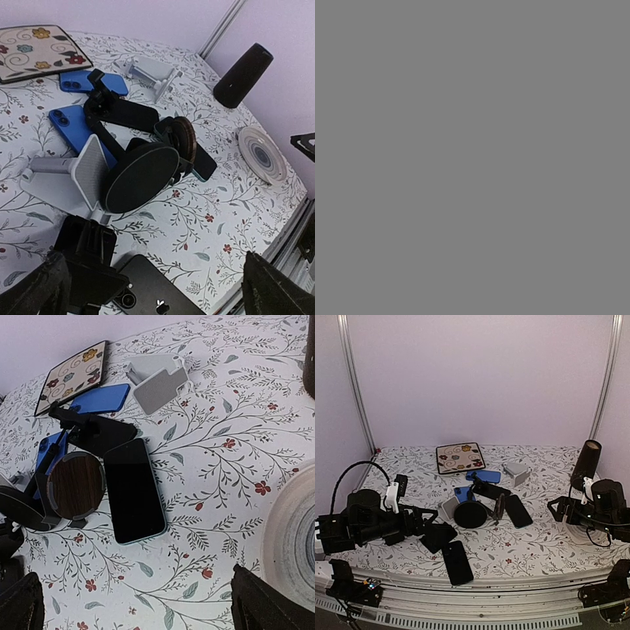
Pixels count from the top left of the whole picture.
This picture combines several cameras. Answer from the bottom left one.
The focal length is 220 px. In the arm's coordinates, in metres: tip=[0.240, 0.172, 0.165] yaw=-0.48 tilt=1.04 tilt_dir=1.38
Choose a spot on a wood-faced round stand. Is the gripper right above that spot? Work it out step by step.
Wood-faced round stand: pixel (75, 486)
Where the gripper would land: (199, 584)
Error right in the image ≈ -0.136 m
Error up in the image ≈ 0.130 m
Image right, in the arm's axes = (cos(yaw), sin(yaw)) = (cos(-0.48), sin(-0.48)) = (0.887, -0.462)
Image up, in the arm's axes = (-sin(yaw), cos(yaw)) = (0.462, 0.887)
Move = error right · image right + error up · image up = -0.136 · (0.887, -0.462) + 0.130 · (0.462, 0.887) = (-0.061, 0.178) m
Target = tip + move = (0.240, 0.172) + (-0.061, 0.178) = (0.179, 0.350) m
Distance to move = √((-0.061)² + 0.178²) = 0.188 m
Lined up (within 0.02 m)? 0.188 ≥ 0.02, so no
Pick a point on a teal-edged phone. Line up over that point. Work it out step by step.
Teal-edged phone: pixel (133, 488)
Where the gripper would land: (199, 584)
Error right in the image ≈ -0.071 m
Error up in the image ≈ 0.130 m
Image right, in the arm's axes = (cos(yaw), sin(yaw)) = (cos(-0.48), sin(-0.48)) = (0.887, -0.462)
Image up, in the arm's axes = (-sin(yaw), cos(yaw)) = (0.462, 0.887)
Move = error right · image right + error up · image up = -0.071 · (0.887, -0.462) + 0.130 · (0.462, 0.887) = (-0.003, 0.148) m
Target = tip + move = (0.240, 0.172) + (-0.003, 0.148) = (0.237, 0.320) m
Distance to move = √((-0.003)² + 0.148²) = 0.148 m
Lined up before the move (within 0.02 m)? 0.148 ≥ 0.02, so no
